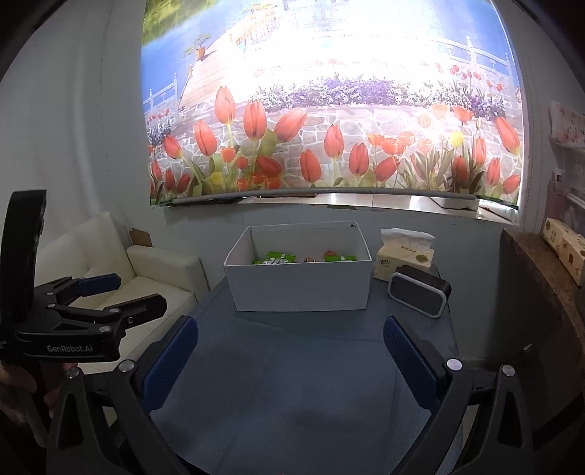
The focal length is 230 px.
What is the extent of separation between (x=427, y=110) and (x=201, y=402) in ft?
2.727

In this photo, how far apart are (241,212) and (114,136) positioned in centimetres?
101.3

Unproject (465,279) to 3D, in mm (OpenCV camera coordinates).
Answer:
(608, 93, 593)

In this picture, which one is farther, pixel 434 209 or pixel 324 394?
pixel 434 209

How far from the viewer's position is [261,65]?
1.630 ft

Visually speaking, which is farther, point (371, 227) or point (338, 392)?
point (371, 227)

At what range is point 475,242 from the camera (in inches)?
20.91

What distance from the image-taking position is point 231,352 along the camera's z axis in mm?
378

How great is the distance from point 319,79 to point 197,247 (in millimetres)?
858

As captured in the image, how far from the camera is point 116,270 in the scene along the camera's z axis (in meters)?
1.055

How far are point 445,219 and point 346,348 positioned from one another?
1.621 feet

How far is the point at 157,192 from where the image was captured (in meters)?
0.836

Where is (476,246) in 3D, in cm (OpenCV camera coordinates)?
(60.4, -2.0, 53.4)

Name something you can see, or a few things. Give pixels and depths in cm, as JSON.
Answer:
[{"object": "tissue pack", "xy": [405, 255], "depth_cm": 46.6}, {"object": "dark speaker", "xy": [419, 294], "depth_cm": 39.7}]

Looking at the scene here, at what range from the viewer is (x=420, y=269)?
43.4 cm

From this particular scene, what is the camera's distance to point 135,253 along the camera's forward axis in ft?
3.700

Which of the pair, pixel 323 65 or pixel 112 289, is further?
pixel 323 65

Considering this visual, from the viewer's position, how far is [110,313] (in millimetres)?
104
